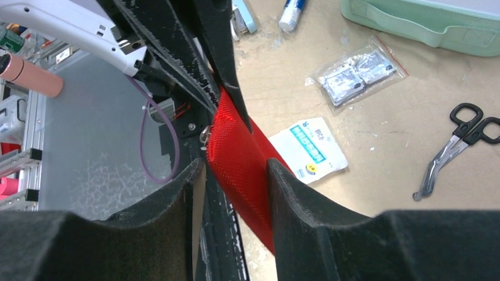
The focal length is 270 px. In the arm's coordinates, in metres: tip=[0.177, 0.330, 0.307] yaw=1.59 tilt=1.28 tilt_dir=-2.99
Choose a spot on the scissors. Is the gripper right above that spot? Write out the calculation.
Scissors: at (467, 133)
Where the gripper would land: (235, 162)
Error right in the picture: about 0.199 m
Error up in the picture: about 0.086 m
Picture right, in the arm's axes = (cos(yaw), sin(yaw)) = (cos(1.59), sin(1.59)) = (-0.019, 1.000)
Picture up, in the arm's axes = (-sin(yaw), cos(yaw)) = (-1.000, -0.019)
Move = error right * picture right + error up * picture up = 0.199 * (-0.019, 1.000) + 0.086 * (-1.000, -0.019) = (-0.090, 0.197) m
New position = tip + move = (0.177, 0.330) + (-0.090, 0.197) = (0.087, 0.527) m
Length of the move = sqrt((-0.090)^2 + 0.197^2) = 0.217 m
Lined up (within 0.02 m)? 0.217 >= 0.02, so no
